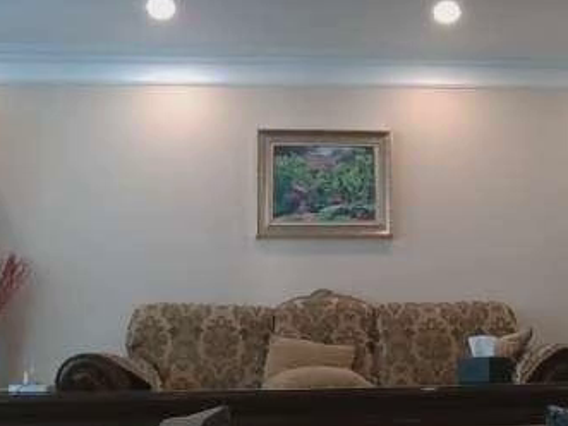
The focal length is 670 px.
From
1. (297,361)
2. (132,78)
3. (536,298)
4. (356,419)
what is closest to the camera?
(356,419)

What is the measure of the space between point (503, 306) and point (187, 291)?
1773mm

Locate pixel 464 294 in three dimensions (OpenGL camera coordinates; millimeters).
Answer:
(1058, -477, -3844)

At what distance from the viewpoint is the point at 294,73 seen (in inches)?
166.88

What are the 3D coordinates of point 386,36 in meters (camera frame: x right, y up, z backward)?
(0.622, 1.044, -4.063)

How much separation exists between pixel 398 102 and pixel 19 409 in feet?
10.21

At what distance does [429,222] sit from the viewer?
397.4cm

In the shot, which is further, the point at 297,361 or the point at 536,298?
the point at 536,298

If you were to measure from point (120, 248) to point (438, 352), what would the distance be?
1895mm

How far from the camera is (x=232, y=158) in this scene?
4.12 meters

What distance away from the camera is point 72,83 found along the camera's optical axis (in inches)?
168.30

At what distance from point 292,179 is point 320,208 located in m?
0.24

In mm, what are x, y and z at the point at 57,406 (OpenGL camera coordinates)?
(-500, -432, -1530)

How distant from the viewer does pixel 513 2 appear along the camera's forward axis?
364.9 centimetres

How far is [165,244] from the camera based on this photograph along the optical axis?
3.99m

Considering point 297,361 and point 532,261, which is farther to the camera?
point 532,261

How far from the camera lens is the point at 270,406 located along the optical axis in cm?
161.9

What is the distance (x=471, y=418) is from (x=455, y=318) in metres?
1.95

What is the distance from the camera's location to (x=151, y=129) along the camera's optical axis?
164.67 inches

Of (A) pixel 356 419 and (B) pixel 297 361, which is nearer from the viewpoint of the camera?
(A) pixel 356 419

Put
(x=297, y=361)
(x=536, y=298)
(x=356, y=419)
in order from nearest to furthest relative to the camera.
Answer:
(x=356, y=419)
(x=297, y=361)
(x=536, y=298)

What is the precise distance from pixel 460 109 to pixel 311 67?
95.7cm

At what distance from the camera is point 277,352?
3.42 metres
